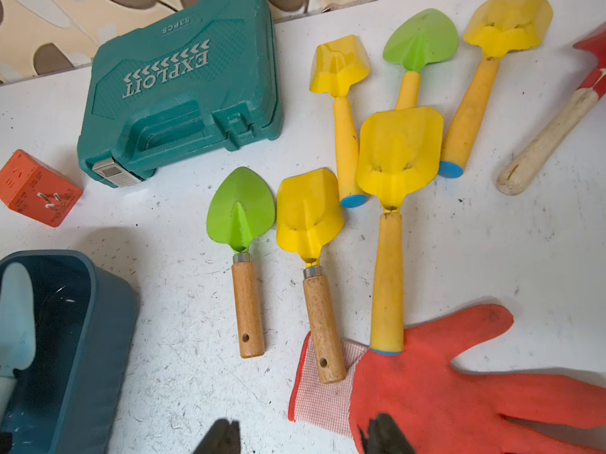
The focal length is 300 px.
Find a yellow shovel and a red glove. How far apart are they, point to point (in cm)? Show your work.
Yellow shovel: pixel (401, 135), depth ≈ 25.8 cm
Red glove: pixel (449, 409), depth ≈ 21.2 cm
Difference across the image ≈ 19.7 cm
Depth difference = 25.8 − 21.2 = 4.6 cm
Distance = √(difference across the image² + depth difference²) = √(19.7² + 4.6²) = 20.2 cm
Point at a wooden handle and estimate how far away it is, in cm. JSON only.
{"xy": [516, 178], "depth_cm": 23.8}
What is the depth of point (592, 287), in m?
0.221
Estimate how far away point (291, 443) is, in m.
0.247
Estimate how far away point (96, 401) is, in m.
0.273
